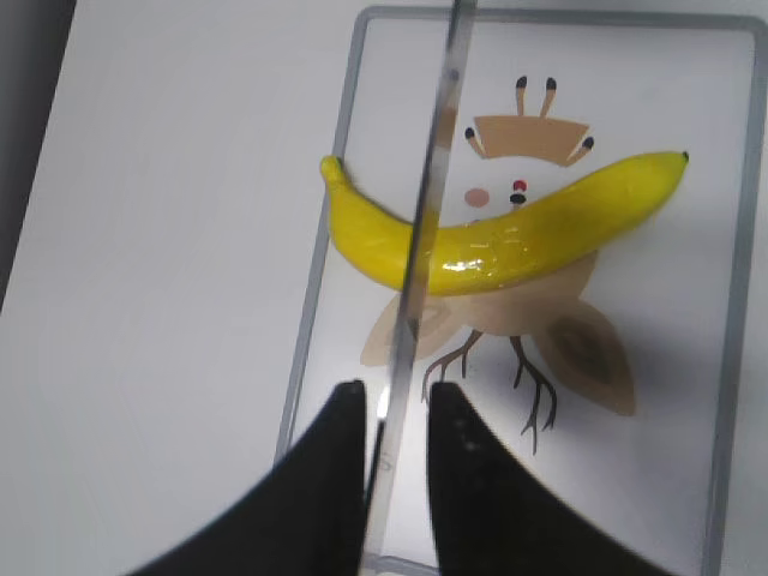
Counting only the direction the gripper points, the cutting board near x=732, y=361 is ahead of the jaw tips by 15 centimeters.
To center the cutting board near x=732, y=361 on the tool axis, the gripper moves 16 centimeters to the right and 7 centimeters down.
